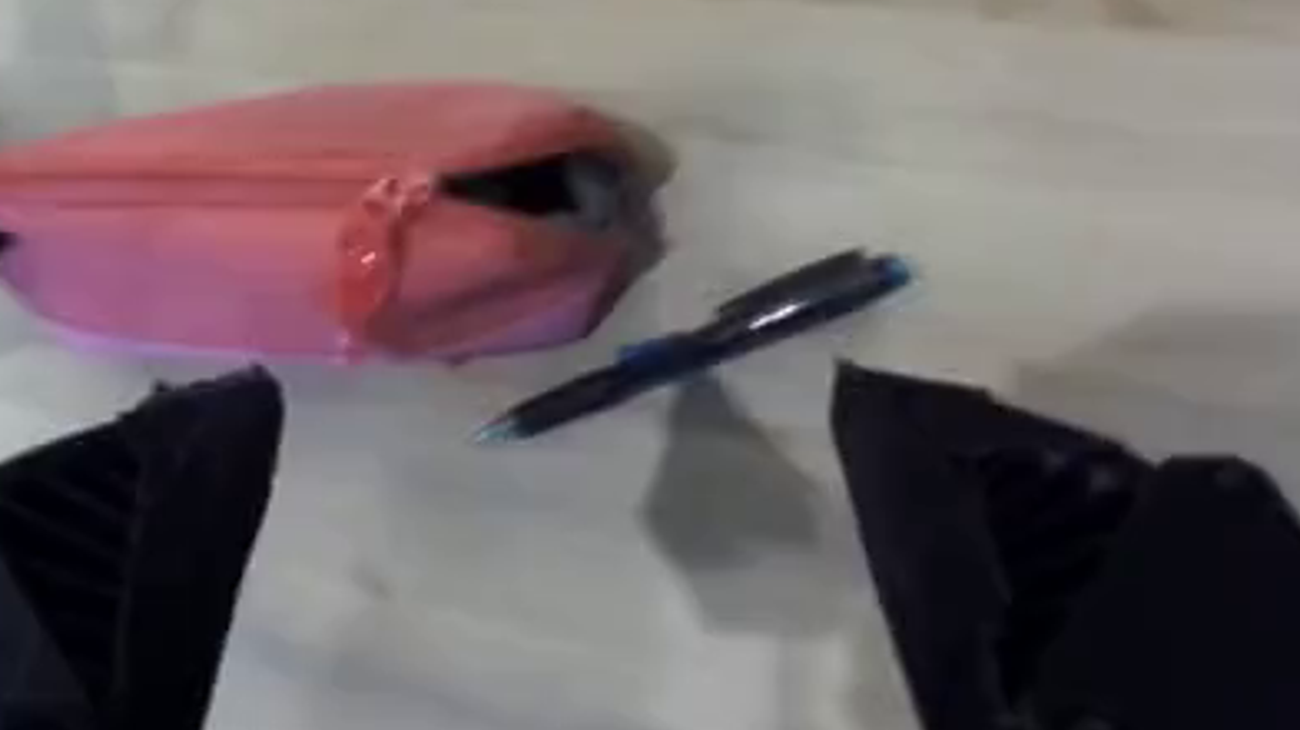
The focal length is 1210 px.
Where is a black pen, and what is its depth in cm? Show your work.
Pixel: (817, 293)
Edges: (496, 419), (901, 261)
Apparent size = sqrt((901 - 496)**2 + (419 - 261)**2) = 435 px
Real size ~ 13.5 cm
Distance = focal length * real size / apparent size = 1210 * 13.5 / 435 = 37.6 cm
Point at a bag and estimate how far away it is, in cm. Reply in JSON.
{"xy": [359, 220], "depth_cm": 32.4}
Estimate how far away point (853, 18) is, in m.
0.364
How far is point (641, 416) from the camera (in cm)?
37.8
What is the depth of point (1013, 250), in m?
0.343
